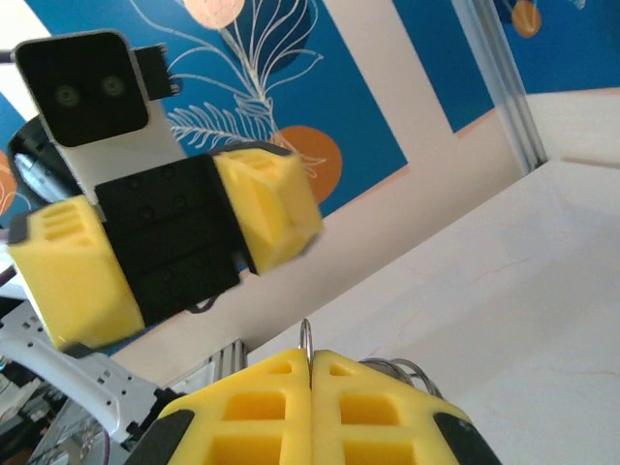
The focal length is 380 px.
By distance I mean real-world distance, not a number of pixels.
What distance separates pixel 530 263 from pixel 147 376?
75.7cm

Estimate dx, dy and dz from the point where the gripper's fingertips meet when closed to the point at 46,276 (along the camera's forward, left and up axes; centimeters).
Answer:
(0.8, 7.2, 2.2)

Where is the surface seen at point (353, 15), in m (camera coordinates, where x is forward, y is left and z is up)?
(0.667, -0.079, 0.382)

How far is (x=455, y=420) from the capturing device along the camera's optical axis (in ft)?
0.201

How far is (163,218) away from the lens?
0.175 metres

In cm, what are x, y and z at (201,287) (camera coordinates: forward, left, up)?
(18.1, 5.1, -2.6)

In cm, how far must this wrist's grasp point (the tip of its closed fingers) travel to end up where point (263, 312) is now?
72.6

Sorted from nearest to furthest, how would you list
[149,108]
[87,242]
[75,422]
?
[87,242]
[149,108]
[75,422]

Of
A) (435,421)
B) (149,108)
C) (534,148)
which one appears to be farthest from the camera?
(534,148)

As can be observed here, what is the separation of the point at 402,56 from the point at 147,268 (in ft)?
2.216

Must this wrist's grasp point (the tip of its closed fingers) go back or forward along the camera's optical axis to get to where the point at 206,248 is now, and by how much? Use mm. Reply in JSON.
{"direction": "forward", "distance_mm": 91}

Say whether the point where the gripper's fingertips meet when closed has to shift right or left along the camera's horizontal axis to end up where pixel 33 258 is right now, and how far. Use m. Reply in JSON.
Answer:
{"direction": "left", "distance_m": 0.076}

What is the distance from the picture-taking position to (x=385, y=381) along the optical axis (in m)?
0.074

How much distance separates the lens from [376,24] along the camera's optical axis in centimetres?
67.7

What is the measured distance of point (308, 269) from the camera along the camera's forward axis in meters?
0.792

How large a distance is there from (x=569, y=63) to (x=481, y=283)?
0.377m

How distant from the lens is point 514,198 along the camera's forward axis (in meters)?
0.691

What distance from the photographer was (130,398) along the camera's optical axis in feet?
1.453

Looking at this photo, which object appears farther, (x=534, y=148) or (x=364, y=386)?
(x=534, y=148)

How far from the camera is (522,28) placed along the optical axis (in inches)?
25.07

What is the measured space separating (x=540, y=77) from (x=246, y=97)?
0.520 meters

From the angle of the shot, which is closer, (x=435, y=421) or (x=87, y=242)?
(x=435, y=421)

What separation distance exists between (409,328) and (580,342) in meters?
0.214

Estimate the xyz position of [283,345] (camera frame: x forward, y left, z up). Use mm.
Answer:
(704, 46, -209)

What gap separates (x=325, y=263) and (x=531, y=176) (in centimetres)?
43.2

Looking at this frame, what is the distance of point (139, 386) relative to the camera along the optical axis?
457 mm

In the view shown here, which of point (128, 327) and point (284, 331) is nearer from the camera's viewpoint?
point (128, 327)
